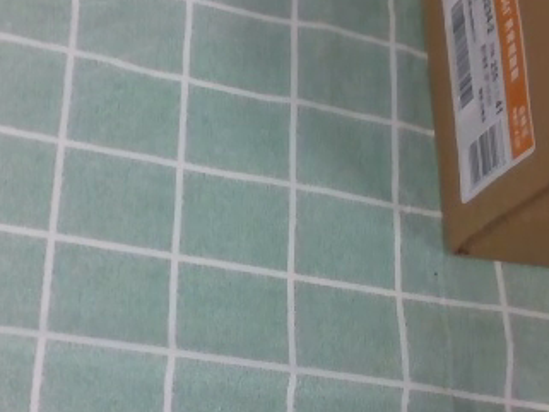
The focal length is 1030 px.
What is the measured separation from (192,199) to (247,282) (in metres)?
0.038

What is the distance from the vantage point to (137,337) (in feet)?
1.175

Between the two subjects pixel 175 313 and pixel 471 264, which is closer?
pixel 175 313

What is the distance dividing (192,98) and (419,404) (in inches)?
5.78

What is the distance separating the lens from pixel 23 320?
34.6 cm

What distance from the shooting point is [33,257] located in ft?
1.169

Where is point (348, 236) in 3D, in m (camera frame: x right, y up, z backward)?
(0.029, -0.012, -0.408)

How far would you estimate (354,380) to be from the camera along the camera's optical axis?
38.2 cm

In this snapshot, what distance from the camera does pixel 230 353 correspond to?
36.8 cm

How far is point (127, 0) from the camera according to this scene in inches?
16.36

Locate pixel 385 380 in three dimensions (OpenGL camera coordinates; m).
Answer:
(0.042, -0.065, -0.387)

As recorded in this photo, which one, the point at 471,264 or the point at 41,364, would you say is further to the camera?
the point at 471,264

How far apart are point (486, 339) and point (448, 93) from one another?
0.102 metres

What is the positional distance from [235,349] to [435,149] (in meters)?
0.131

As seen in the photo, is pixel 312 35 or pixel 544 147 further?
pixel 312 35

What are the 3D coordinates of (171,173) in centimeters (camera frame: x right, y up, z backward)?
(-3.9, 1.2, -39.1)

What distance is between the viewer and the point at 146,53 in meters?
0.409

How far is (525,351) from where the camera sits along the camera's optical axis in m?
0.415

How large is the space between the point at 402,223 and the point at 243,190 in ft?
0.222

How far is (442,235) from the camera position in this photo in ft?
1.390

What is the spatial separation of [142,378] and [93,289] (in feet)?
0.119
